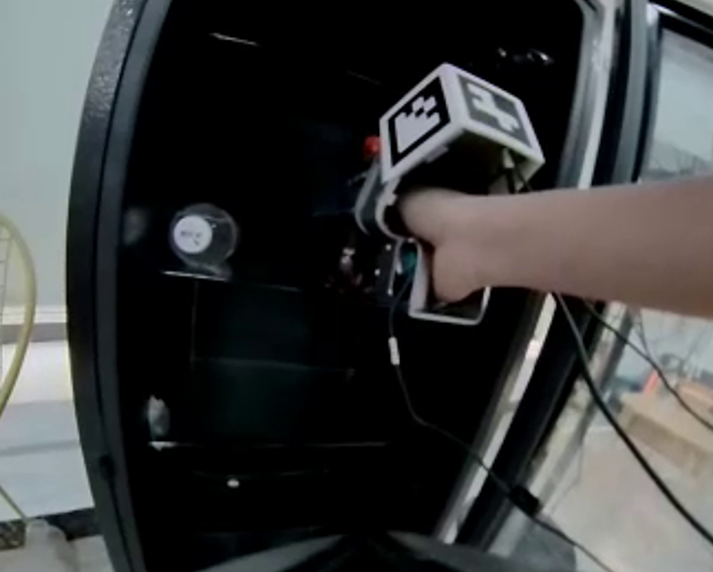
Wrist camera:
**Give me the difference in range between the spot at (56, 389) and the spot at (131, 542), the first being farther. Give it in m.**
~0.279 m

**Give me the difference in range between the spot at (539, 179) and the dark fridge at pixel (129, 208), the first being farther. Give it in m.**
~0.126 m

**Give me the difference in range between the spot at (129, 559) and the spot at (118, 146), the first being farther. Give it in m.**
~0.042 m

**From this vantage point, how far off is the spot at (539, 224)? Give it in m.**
~0.175 m

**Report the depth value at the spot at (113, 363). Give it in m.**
~0.177 m

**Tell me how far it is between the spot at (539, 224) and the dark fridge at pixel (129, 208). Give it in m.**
~0.233 m

